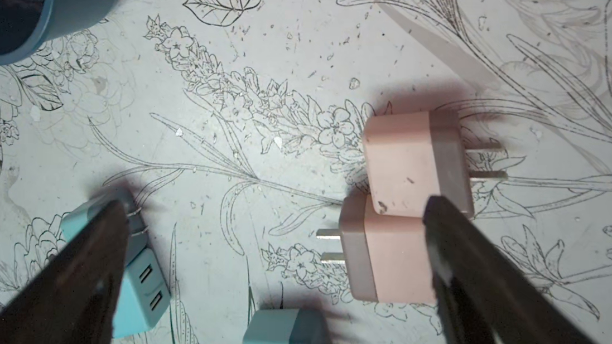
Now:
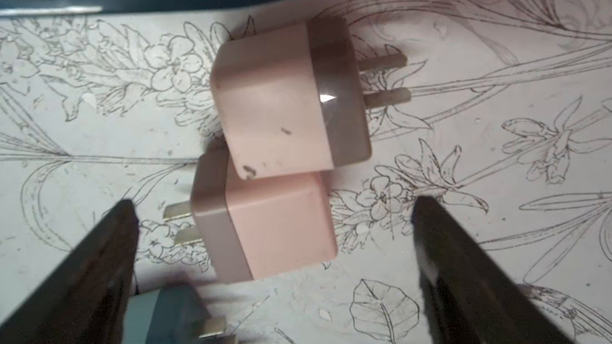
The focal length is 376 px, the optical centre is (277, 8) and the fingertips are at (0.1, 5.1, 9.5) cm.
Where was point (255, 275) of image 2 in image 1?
[379, 298]
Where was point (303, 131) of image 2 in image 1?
[422, 183]
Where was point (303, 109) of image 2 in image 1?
[423, 167]
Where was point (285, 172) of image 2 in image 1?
[408, 213]
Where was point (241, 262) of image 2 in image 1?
[370, 283]
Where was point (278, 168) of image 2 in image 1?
[403, 207]
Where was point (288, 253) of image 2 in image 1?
[404, 285]
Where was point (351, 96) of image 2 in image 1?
[458, 165]
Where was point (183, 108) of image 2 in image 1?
[336, 160]
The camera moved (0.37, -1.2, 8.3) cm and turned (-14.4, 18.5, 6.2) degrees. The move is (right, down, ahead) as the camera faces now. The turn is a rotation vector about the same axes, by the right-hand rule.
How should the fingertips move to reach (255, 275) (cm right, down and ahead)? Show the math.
Same point in image 1: (379, 298)
Lens distortion: small
With the camera's turn undone = (379, 298) rotated by (14.4, -18.5, -6.2) degrees = (270, 157)
Disparity in y = 157 − 275 = -118 px
Pixels from centre = 157 − 8 = 149 px
Depth = (focal length × move down − pixels from centre × move ahead) / disparity = (376 × (-1.2) − 149 × 8.3) / (-118) = (-451.2 − 1236.7) / (-118) = -1687.9 / (-118) = 14.3 cm
Right of the camera ≈ -0.8 cm
Down from the camera ≈ 9.5 cm
From the fingertips = (right, down, depth) − fingertips = (-0.8, 9.5, 14.3) − (0.1, 5.1, 9.5) = (-0.9, 4.4, 4.8) cm
Between the fingers? no
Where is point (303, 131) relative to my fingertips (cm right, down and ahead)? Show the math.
Same point in image 1: (422, 183)
Lens distortion: small, but non-square pixels can throw off triangulation
Depth ≈ 11.6 cm
Right of the camera ≈ 0.8 cm
Down from the camera ≈ 3.5 cm
From the fingertips = (right, down, depth) − fingertips = (0.8, 3.5, 11.6) − (0.1, 5.1, 9.5) = (0.7, -1.6, 2.1) cm
Between the fingers? no
